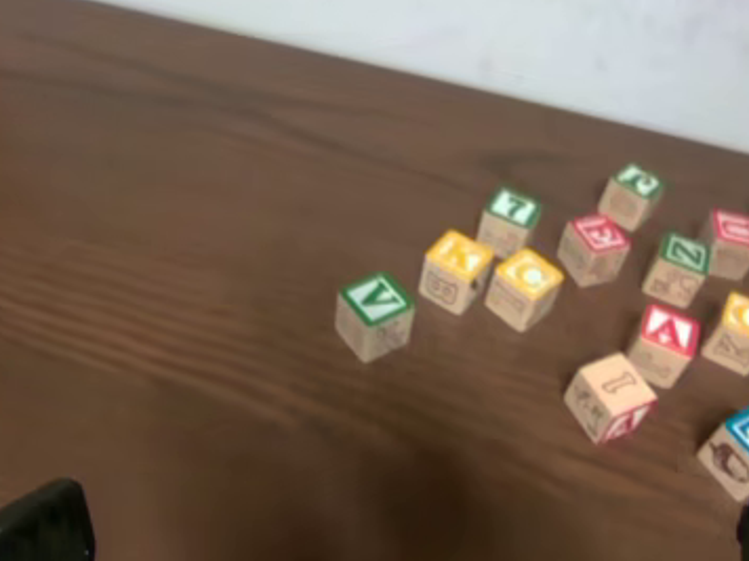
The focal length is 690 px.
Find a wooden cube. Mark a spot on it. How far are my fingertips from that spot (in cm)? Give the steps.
Where the fingertips would meet: at (404, 521), depth ≈ 9.5 cm
Wooden cube: at (609, 396), depth ≈ 33.4 cm
Ahead = object depth − fingertip depth = 33.4 − 9.5 = 23.9 cm
Right of the fingertips ≈ 9.7 cm
Down from the fingertips ≈ 2.3 cm
Distance = √(ahead² + right² + down²) = √(23.9² + 9.7² + 2.3²) = 25.9 cm
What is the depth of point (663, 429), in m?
0.361
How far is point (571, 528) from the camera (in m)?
0.316
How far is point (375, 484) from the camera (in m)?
0.318
